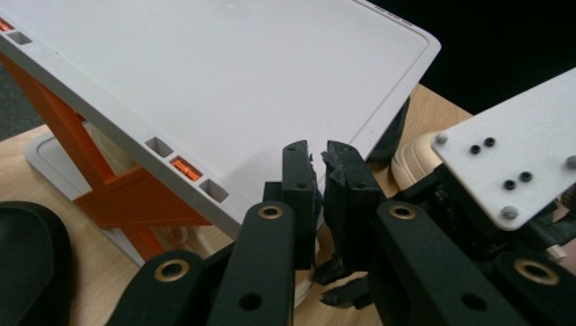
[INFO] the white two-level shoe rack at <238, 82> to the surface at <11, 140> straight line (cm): 27.4
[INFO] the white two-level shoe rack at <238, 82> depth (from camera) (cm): 14.8
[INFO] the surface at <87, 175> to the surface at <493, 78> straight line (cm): 86.2
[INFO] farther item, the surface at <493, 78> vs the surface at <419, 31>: surface at <493, 78>
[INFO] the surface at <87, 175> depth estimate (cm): 16.6
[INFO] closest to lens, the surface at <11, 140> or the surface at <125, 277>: surface at <125, 277>
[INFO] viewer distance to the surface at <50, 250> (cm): 20.5
